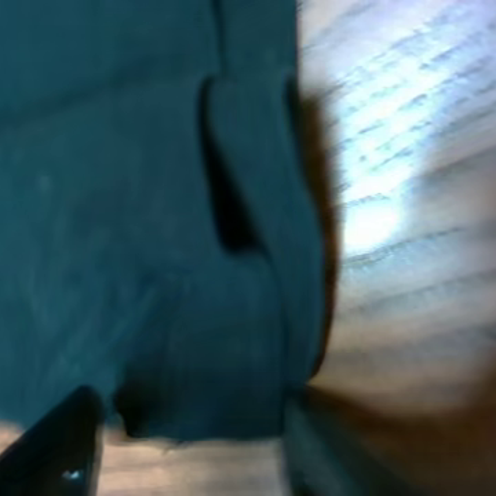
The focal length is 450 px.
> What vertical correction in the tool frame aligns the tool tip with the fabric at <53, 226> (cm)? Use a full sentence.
The up/down offset of the fabric at <53, 226> from the tool axis, in the tool frame, is 2.4 cm up.
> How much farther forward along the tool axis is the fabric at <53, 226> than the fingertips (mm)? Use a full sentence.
In the gripper's forward direction, the gap from the tips to the fabric at <53, 226> measures 44 mm.
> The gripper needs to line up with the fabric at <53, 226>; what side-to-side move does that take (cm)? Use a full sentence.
The left/right gap between the gripper fingers and the fabric at <53, 226> measures 3.8 cm left.
